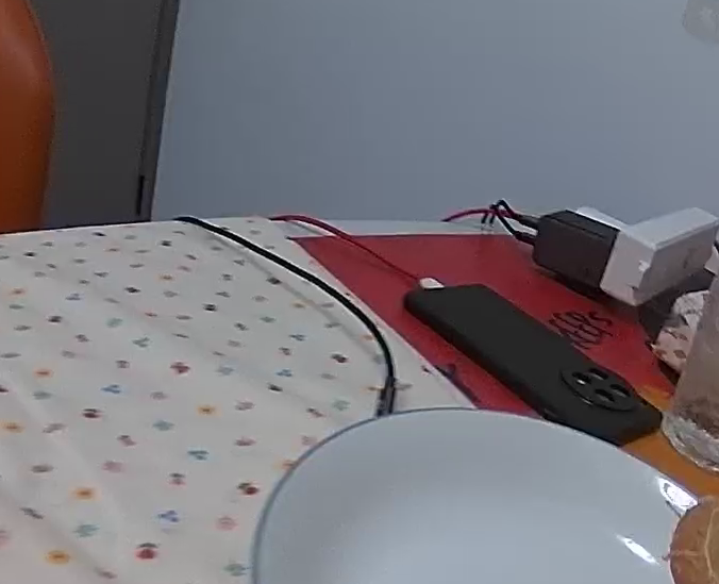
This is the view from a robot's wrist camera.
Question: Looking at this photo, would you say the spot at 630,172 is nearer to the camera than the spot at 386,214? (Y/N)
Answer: Y.

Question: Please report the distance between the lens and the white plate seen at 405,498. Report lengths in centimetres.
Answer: 30 centimetres.

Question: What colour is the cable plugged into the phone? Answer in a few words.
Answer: Red, with a white plug

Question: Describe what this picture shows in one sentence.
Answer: A table with a patterned cloth holds a white dish, a dark phone lying face down with a cable plugged in, some charging adapters and part of a clear glass, with a pale wall behind.

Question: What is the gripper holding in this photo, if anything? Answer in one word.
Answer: Nothing

